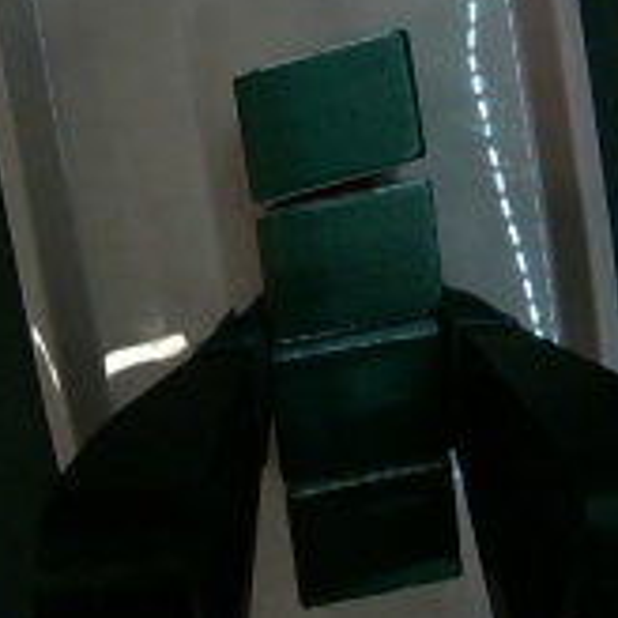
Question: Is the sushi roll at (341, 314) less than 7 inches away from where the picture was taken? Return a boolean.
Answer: True

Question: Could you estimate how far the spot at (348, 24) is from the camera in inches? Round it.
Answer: The estimated depth of the spot at (348, 24) from the camera is 6 inches.

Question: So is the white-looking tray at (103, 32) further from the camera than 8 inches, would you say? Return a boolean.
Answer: False

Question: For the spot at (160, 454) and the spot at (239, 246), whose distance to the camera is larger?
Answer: Depth comparison of the spot at (160, 454) and the spot at (239, 246): the farther is the spot at (239, 246).

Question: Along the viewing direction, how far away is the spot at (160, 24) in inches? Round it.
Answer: From the lens, the spot at (160, 24) is about 6 inches away.

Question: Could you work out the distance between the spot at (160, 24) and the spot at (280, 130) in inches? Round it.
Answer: The actual distance between the spot at (160, 24) and the spot at (280, 130) is close to 2 inches.

